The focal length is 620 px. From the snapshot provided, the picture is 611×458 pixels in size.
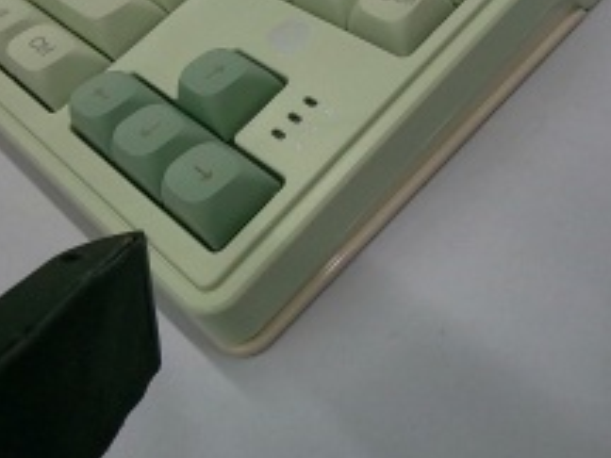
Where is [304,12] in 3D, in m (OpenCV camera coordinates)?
(0.000, -0.051, 0.143)

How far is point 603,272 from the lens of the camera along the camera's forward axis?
0.12 m

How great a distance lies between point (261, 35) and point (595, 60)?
84 mm

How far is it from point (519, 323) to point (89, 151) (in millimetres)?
100

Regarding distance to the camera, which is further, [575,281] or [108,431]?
[575,281]

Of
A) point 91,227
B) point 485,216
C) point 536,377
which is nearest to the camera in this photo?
point 536,377

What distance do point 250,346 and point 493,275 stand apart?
0.05m

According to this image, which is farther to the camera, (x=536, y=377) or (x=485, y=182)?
(x=485, y=182)

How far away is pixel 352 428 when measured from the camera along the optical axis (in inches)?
4.64

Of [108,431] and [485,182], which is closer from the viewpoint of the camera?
[108,431]

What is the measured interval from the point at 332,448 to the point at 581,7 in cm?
12.6

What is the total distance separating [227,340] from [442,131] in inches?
2.55

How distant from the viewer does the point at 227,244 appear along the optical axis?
0.401 ft

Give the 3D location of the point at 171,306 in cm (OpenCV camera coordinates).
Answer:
(-2.9, 1.7, 14.4)

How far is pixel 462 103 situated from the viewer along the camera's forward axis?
0.447 ft

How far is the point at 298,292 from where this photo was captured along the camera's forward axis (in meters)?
0.13

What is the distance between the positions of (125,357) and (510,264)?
0.08m

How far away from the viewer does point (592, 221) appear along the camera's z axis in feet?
0.41

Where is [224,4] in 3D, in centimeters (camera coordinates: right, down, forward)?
(-1.9, -5.6, 15.4)

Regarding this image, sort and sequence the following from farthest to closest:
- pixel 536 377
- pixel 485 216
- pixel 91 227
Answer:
pixel 91 227 → pixel 485 216 → pixel 536 377

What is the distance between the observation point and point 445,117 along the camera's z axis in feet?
0.44

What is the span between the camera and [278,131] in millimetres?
130

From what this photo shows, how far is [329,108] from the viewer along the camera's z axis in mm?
129
